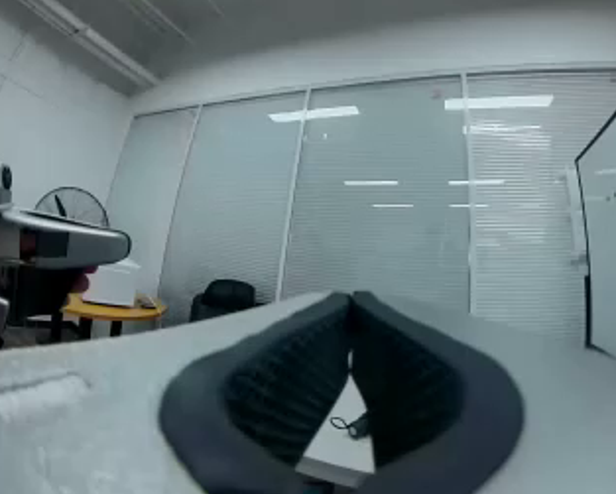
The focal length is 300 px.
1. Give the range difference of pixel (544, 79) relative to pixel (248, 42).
-1.09 m
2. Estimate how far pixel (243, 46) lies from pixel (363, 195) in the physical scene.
1.98 m
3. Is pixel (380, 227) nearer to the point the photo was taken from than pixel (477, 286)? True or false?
false
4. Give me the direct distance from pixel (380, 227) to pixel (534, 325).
0.98 m
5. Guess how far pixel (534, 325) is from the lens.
1.31 m
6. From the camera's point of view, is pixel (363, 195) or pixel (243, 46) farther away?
pixel (243, 46)
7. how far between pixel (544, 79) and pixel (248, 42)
2.56 m
